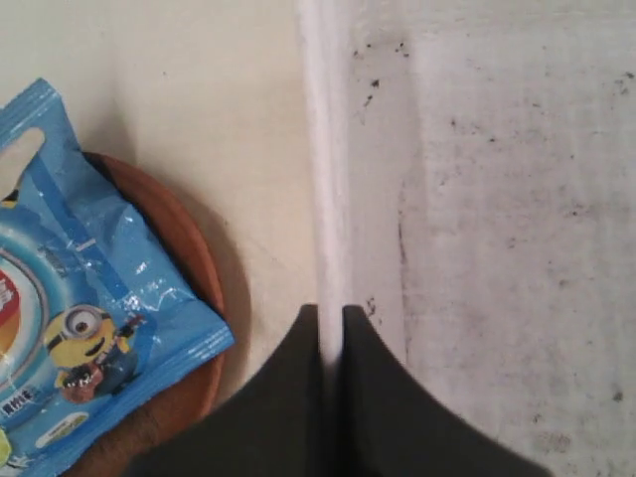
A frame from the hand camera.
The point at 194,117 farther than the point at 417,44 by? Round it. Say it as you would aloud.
Three centimetres

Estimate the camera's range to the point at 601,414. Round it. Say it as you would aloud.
Sixteen centimetres

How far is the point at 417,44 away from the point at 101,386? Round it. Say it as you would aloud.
Sixteen centimetres

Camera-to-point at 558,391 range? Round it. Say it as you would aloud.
Sixteen centimetres

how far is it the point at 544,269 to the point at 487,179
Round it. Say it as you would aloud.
Four centimetres

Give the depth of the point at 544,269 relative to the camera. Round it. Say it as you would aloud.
Seventeen centimetres

